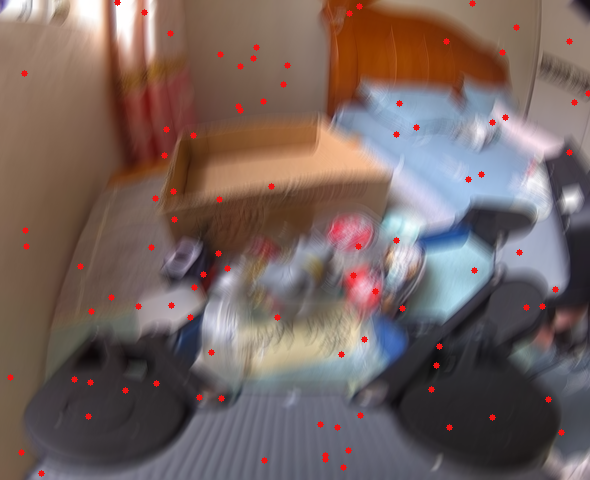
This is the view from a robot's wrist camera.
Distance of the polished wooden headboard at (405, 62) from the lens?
About 119.1 centimeters

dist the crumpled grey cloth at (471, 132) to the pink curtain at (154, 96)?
About 121.9 centimeters

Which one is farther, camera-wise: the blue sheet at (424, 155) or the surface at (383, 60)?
The surface at (383, 60)

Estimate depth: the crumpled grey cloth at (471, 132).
About 94.7 centimeters

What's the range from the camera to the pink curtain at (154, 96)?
About 56.8 centimeters

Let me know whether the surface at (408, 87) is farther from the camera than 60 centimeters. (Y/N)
Y

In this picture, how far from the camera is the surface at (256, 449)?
About 4.1 centimeters

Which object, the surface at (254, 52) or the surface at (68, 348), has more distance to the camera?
The surface at (254, 52)

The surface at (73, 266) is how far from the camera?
About 28.3 centimeters

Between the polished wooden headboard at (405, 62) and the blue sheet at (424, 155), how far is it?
About 83.1 centimeters

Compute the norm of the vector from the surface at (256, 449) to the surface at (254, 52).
About 148.0 centimeters

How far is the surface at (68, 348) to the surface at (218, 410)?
About 26.6 centimeters

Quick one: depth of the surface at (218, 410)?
About 5.3 centimeters

